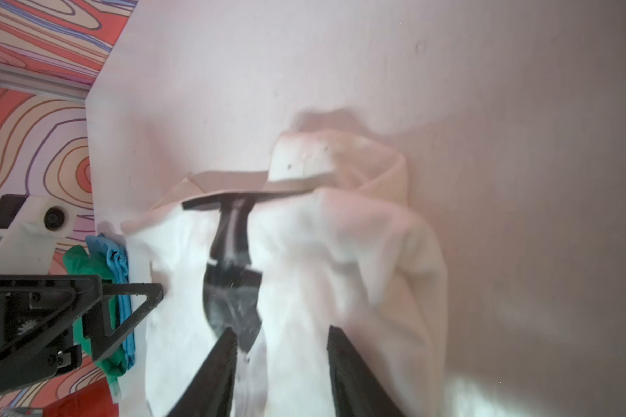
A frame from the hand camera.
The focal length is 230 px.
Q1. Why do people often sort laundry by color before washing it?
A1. Sorting helps keep dye from dark clothes from staining lighter ones.

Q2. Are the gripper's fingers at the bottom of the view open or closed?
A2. Open

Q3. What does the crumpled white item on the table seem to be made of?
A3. Soft fabric

Q4. can u tell if the shirt at (320,270) is left or right of gripper
Tell me briefly.
A4. Right!

Q5. To point directly at the shirt at (320,270), which way does the arm need to shift in the wrist camera view, upward or downward? Answer in a sentence.
A5. Go up to aim at the shirt at (320,270).

Q6. Still short of the shirt at (320,270) after the jaws advance 4.3 cm straight ahead? True or false?
A6. False.

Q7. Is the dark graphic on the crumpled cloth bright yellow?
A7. No, it's black

